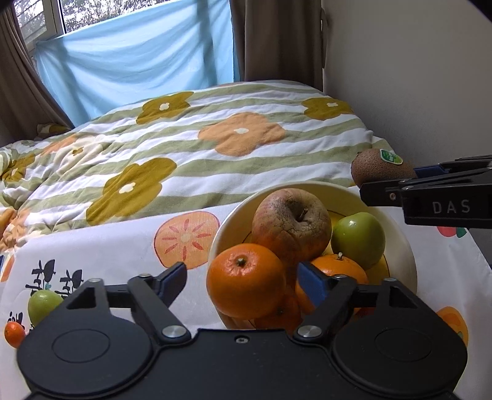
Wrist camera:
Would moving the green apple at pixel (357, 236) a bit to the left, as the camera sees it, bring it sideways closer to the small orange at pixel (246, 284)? Yes
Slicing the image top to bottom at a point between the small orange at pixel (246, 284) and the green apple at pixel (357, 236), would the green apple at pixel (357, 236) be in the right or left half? Right
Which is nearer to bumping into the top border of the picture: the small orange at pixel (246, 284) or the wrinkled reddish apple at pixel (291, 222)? The wrinkled reddish apple
